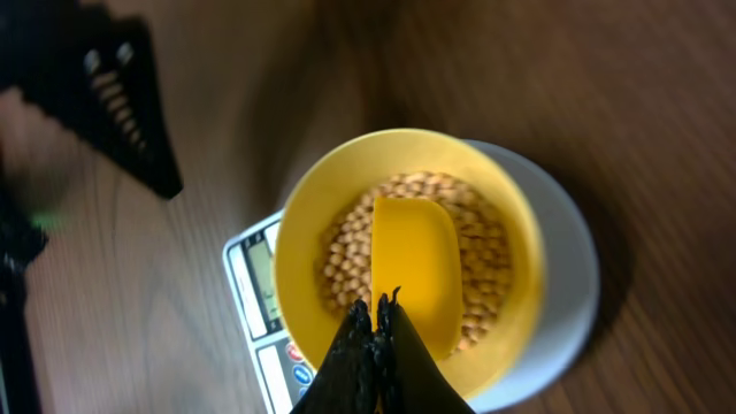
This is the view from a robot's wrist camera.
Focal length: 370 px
The distance from the camera to the spot at pixel [266, 162] is 288 millimeters.
From the lens, the spot at pixel [304, 236] is about 189 millimeters away.
The additional distance from the camera to the spot at pixel [309, 190], beyond the spot at pixel [306, 393], is 122 millimeters.
The estimated depth of the spot at pixel [213, 209] from the camera is 300 millimeters.
Looking through the camera, the spot at pixel [162, 174] is about 168 millimeters away.
